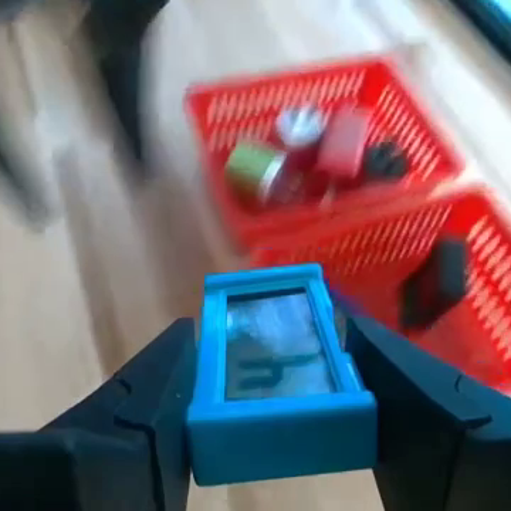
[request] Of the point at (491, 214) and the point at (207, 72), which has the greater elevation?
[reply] point at (491, 214)
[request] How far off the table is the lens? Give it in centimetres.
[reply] 27.0
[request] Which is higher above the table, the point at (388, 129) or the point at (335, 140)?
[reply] point at (335, 140)
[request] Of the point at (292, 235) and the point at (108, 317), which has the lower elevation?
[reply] point at (108, 317)
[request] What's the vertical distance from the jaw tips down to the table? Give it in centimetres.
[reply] 16.7
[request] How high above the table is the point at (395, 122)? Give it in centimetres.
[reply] 3.5
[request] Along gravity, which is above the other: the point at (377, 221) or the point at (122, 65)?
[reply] point at (122, 65)
